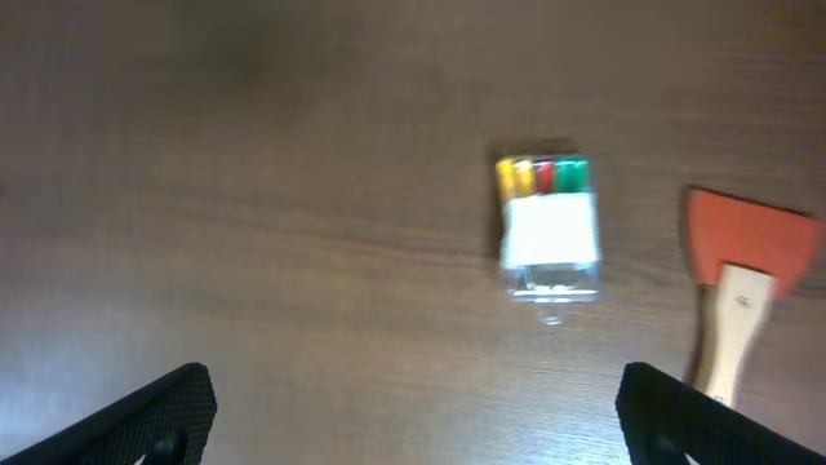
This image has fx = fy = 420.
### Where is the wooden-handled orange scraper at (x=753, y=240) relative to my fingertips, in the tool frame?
Right by 0.261m; down by 0.067m; forward by 0.215m.

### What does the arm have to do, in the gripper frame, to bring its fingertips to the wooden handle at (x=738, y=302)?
Right by 0.244m; down by 0.105m; forward by 0.188m.

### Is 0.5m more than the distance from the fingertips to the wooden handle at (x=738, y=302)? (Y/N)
Y.

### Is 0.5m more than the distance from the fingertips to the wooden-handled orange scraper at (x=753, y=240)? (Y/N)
Y.

